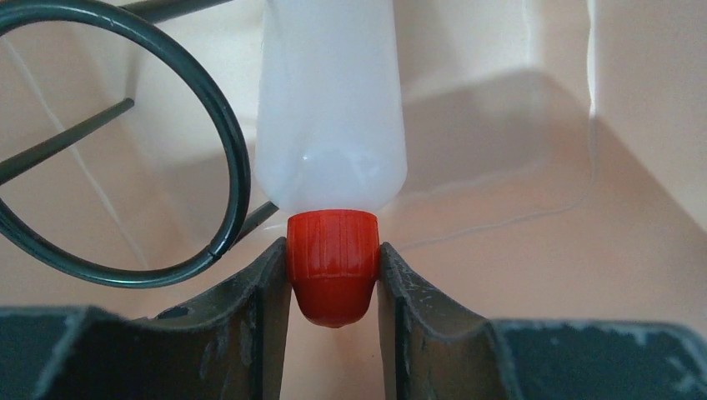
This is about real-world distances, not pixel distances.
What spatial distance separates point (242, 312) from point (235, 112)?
167 millimetres

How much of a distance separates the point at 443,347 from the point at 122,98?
0.239m

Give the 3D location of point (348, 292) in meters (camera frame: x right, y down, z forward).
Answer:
(-0.001, 0.028, 0.113)

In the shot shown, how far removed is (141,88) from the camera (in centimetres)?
21.1

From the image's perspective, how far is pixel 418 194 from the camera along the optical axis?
0.769ft

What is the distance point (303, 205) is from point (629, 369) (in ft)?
0.331

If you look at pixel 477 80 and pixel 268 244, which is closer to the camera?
pixel 477 80

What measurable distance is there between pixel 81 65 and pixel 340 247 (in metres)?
0.198

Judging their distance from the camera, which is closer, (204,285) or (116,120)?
(116,120)

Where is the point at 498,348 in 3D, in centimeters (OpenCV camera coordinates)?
(1.4, 1.4, 3.3)

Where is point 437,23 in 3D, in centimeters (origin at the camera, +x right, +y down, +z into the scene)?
(4.5, -9.5, 19.0)

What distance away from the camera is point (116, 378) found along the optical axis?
3.8 cm

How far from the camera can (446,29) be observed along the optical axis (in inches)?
7.54

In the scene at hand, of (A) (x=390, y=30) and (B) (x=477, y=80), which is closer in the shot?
(A) (x=390, y=30)

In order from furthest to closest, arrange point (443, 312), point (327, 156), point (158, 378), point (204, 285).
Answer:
point (204, 285)
point (327, 156)
point (443, 312)
point (158, 378)

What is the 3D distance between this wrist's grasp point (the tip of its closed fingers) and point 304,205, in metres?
0.033

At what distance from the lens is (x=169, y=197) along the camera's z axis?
0.241m

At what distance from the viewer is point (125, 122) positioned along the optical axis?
0.722 feet

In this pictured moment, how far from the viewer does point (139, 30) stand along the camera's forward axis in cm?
8.2

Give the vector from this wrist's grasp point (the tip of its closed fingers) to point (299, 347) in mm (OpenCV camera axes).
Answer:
(-19, 51, 20)

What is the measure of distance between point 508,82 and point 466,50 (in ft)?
0.103

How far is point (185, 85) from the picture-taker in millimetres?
209

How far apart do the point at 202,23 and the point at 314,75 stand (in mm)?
115

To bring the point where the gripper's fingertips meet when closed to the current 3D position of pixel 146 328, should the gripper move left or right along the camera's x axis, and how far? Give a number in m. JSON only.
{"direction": "left", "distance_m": 0.018}

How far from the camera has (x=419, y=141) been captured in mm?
218

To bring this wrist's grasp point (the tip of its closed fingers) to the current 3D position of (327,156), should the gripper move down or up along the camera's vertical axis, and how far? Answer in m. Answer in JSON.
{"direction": "up", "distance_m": 0.033}

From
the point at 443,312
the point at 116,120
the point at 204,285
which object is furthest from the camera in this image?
the point at 204,285
